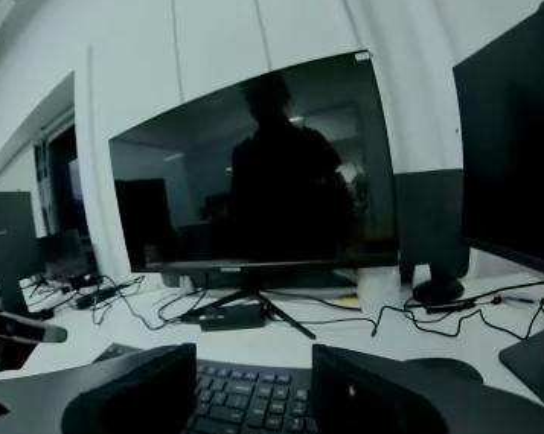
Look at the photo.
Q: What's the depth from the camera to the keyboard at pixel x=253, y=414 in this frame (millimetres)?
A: 196 millimeters.
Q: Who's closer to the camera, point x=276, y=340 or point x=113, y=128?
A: Point x=276, y=340.
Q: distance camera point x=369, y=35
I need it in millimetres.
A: 493 millimeters.
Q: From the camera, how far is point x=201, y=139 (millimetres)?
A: 433 millimeters.
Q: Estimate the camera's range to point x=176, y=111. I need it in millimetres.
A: 443 millimeters.
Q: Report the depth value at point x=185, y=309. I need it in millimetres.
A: 508 millimeters.
